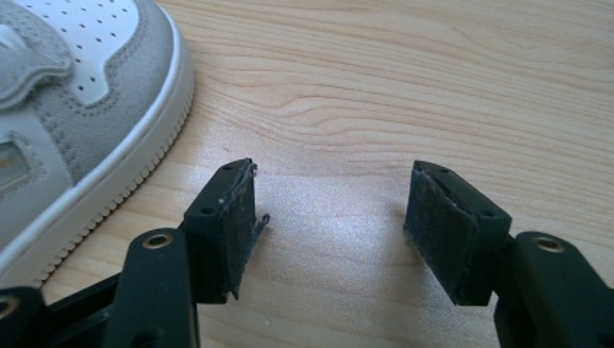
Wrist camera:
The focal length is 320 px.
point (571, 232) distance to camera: 11 centimeters
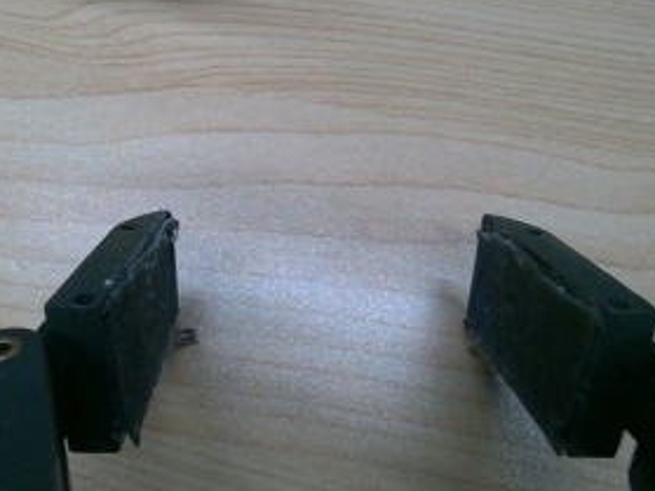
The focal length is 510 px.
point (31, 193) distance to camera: 11 centimeters
